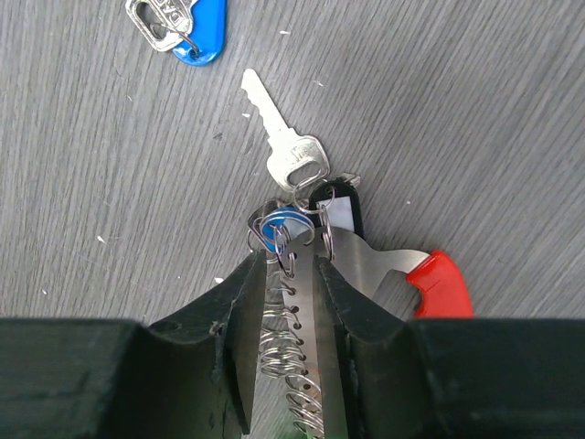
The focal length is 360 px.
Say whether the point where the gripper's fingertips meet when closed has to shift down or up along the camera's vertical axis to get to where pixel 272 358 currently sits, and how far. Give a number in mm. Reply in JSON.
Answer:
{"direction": "down", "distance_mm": 56}

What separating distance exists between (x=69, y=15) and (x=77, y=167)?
0.06 meters

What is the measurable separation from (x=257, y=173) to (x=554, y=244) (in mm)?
134

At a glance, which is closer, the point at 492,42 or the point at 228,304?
the point at 228,304

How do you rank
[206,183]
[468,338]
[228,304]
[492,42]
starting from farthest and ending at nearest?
[206,183] > [492,42] > [228,304] > [468,338]

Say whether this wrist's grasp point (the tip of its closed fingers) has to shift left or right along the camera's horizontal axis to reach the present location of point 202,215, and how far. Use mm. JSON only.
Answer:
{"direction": "left", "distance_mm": 39}

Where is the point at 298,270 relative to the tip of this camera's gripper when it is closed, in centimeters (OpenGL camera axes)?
(0.5, -0.6, -1.6)

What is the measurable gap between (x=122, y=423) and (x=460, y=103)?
14.8 centimetres

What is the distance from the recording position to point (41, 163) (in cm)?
16.2

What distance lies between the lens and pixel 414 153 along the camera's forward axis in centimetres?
14.7

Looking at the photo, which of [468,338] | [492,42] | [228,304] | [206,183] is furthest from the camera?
[206,183]

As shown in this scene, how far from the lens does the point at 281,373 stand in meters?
0.19

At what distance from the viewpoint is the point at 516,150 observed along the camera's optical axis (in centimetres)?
14.3

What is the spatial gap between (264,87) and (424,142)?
0.224 ft

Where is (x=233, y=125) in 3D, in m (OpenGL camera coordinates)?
(-0.025, 0.039, -0.149)

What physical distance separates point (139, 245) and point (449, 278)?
145mm

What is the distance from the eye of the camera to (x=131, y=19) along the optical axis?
13.8cm

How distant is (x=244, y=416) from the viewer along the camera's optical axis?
9.2 centimetres

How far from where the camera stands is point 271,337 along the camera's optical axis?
0.18m

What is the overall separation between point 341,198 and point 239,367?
89mm

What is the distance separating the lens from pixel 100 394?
31mm

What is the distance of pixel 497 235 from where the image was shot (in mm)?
156

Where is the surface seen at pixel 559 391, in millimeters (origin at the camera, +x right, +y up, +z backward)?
(23, -15, -31)

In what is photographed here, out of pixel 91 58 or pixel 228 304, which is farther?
pixel 91 58

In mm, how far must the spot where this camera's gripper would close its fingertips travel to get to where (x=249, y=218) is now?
28

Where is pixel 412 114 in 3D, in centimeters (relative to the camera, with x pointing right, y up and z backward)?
(4.7, 4.1, -14.2)

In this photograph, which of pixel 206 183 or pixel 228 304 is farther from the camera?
pixel 206 183
